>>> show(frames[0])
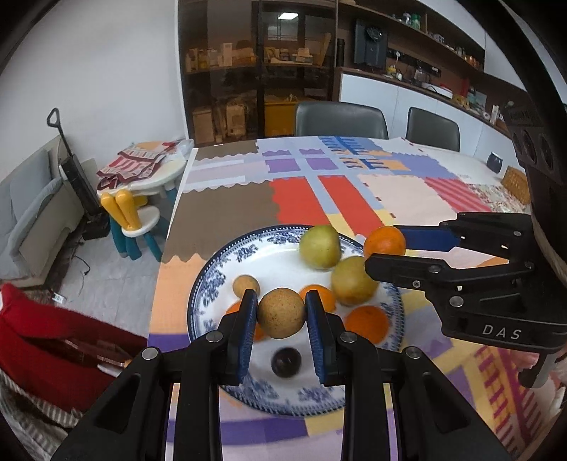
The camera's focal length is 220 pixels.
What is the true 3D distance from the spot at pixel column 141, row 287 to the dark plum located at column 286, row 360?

120.7 centimeters

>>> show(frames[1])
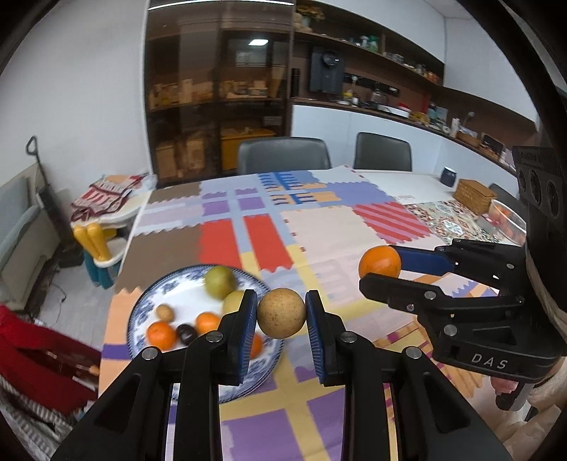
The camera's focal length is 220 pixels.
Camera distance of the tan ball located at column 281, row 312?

11.0 centimeters

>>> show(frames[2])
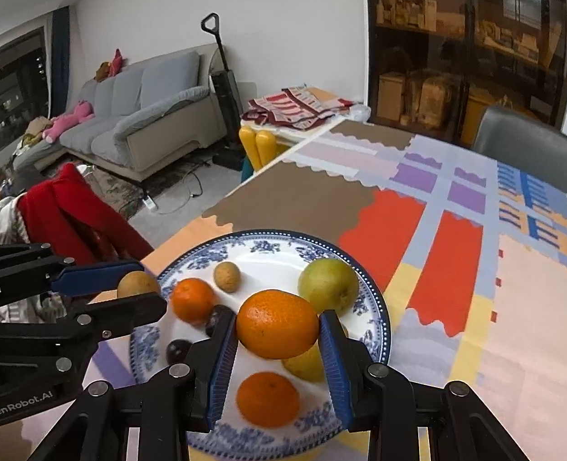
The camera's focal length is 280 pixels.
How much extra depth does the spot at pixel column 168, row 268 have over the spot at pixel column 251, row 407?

11.7 centimeters

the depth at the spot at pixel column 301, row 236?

28.5 centimeters

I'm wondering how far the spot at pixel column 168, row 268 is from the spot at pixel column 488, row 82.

130.2 centimeters

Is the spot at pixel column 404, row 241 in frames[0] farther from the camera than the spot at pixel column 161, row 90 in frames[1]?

No

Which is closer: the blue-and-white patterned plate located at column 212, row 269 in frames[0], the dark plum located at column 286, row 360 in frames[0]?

The dark plum

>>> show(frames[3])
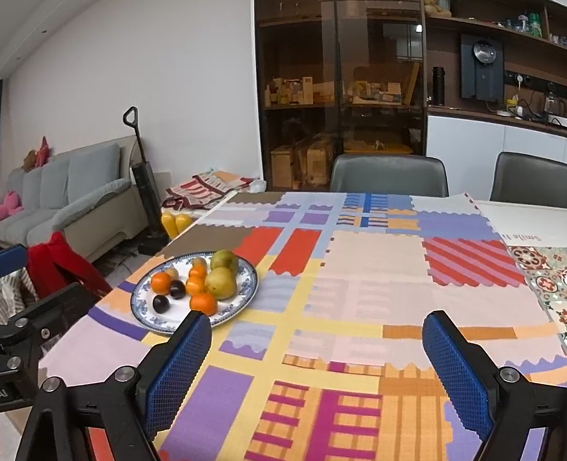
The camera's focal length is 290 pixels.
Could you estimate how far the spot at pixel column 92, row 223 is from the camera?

172.8 centimeters

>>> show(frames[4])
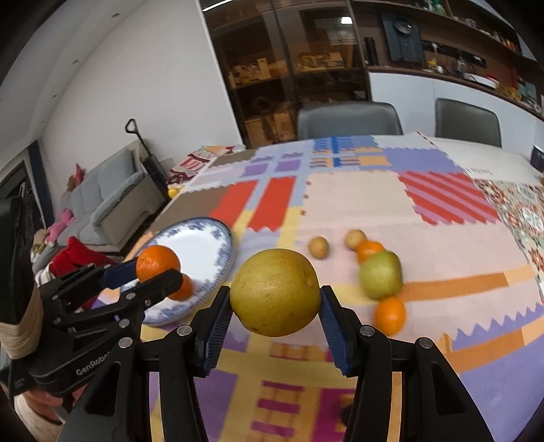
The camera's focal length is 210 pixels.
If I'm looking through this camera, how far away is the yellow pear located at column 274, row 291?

9.5 centimeters

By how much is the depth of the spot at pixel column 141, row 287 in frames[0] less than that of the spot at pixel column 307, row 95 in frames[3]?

37.0 centimeters

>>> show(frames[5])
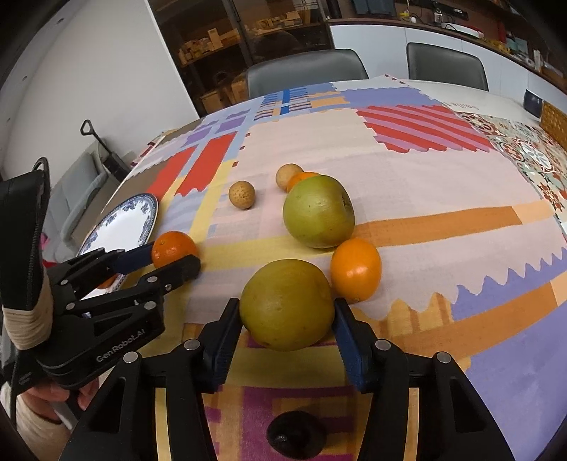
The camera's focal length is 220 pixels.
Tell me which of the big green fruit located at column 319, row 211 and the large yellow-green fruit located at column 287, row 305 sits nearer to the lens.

The large yellow-green fruit

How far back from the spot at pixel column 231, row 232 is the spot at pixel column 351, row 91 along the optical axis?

19.8 centimeters

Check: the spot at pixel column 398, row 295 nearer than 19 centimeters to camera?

Yes

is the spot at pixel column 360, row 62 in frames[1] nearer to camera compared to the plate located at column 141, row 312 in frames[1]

No

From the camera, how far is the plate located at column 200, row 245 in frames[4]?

32.8 centimeters

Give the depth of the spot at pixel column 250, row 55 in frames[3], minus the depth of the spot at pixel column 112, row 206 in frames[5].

125.5 centimeters

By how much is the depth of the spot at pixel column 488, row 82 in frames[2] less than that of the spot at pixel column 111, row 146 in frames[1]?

28.8 centimeters

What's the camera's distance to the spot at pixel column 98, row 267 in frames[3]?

198.8 centimeters

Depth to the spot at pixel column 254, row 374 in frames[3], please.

31.0 centimeters

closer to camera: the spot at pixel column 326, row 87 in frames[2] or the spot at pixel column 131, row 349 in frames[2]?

The spot at pixel column 131, row 349 in frames[2]

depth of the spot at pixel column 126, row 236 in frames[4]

161.3 centimeters

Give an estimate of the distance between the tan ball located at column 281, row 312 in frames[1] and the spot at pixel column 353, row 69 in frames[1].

196.6 centimeters

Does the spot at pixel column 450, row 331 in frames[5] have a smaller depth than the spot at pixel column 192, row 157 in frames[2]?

Yes

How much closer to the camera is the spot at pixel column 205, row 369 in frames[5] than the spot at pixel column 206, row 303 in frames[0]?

13.7 centimeters

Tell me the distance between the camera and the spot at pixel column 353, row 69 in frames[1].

130.7 centimeters

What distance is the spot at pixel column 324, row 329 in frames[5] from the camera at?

9.7 centimeters

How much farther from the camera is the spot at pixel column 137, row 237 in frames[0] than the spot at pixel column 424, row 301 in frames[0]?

109.9 centimeters

